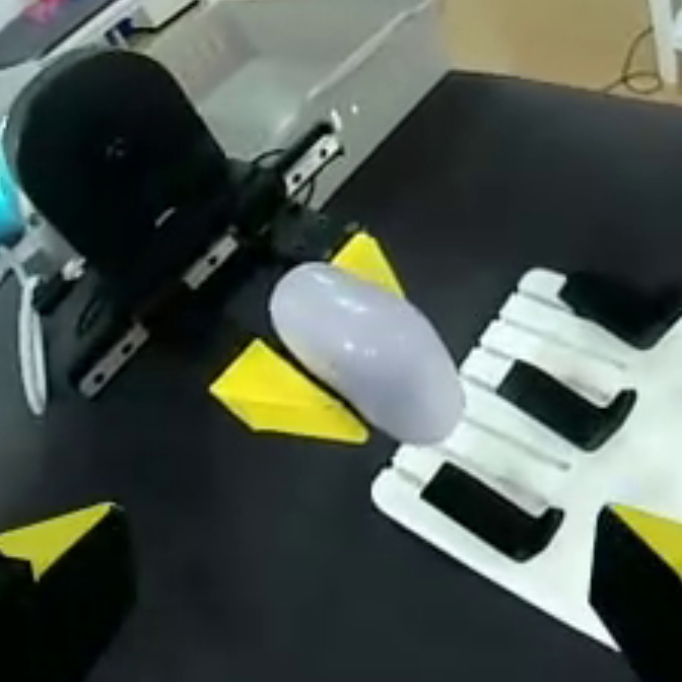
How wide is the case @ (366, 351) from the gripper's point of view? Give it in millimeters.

27 mm

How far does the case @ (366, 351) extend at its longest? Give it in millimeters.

55 mm

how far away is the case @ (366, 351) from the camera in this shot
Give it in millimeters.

146 mm

